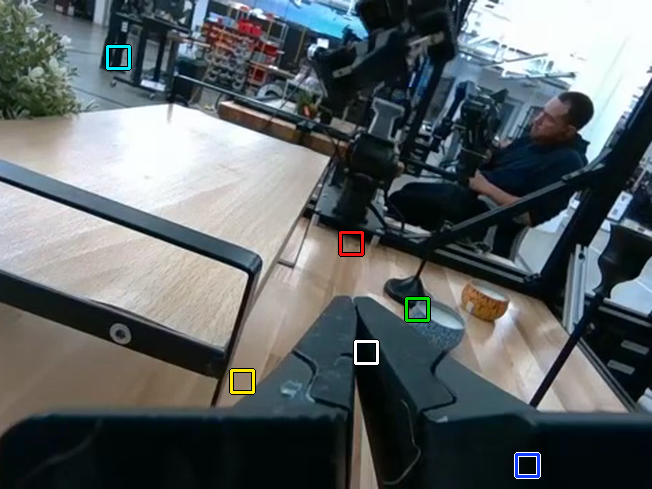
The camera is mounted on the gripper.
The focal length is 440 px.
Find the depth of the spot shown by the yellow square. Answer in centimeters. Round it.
34 centimeters

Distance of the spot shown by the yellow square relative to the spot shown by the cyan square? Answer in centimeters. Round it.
364 centimeters

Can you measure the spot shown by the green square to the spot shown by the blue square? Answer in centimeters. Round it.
46 centimeters

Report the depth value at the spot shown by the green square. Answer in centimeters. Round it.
49 centimeters

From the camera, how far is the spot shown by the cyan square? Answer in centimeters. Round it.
328 centimeters

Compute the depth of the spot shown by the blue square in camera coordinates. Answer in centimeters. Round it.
4 centimeters

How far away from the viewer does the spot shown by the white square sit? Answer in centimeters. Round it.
8 centimeters

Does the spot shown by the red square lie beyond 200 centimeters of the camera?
no

